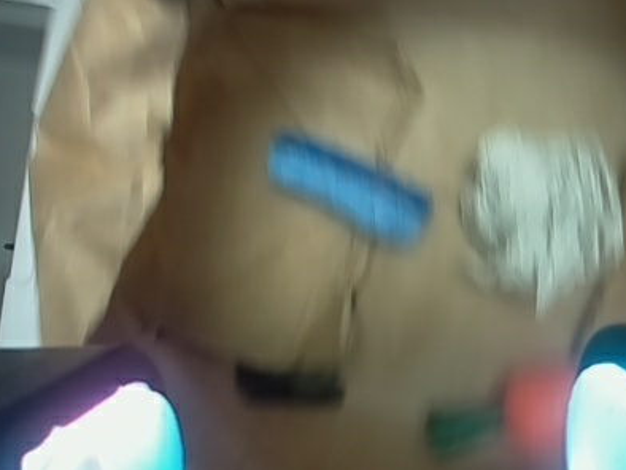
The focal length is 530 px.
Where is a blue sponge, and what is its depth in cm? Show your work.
Pixel: (390, 210)
Opposite edges: (270, 150), (425, 227)
Span in pixels = sqrt((425 - 270)^2 + (227 - 150)^2) = 173 px
Physical span: about 6.8 cm
Depth = focal length * physical span / span in pixels = 530 * 6.8 / 173 = 20.8 cm
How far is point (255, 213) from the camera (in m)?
0.236
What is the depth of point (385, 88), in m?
0.230
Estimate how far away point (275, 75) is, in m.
0.235
